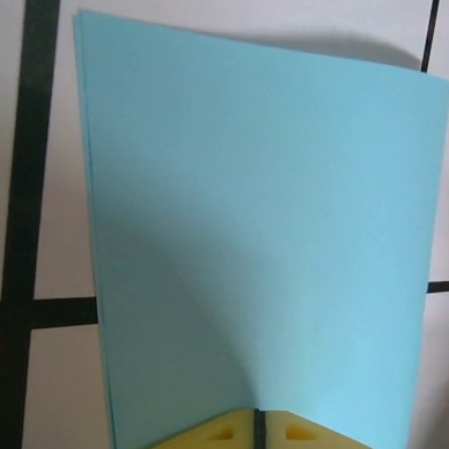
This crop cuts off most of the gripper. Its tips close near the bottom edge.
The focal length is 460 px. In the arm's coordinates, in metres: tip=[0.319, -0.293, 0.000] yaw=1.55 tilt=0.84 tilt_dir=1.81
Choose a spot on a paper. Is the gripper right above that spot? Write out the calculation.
Paper: at (263, 177)
Spot straight below the gripper: (259, 433)
Offset right in the picture ≈ 0.000 m
Offset up in the picture ≈ 0.052 m
Picture right, in the arm's axes = (cos(yaw), sin(yaw)) = (cos(1.55), sin(1.55)) = (0.021, 1.000)
Picture up, in the arm's axes = (-sin(yaw), cos(yaw)) = (-1.000, 0.021)
Move = offset right · picture right + offset up · picture up = 0.000 · (0.021, 1.000) + 0.052 · (-1.000, 0.021) = (-0.052, 0.001) m
Target = tip + move = (0.319, -0.293) + (-0.052, 0.001) = (0.267, -0.292) m
Distance to move = √((-0.052)² + 0.001²) = 0.052 m
Lined up (within 0.02 m)? 0.052 ≥ 0.02, so no
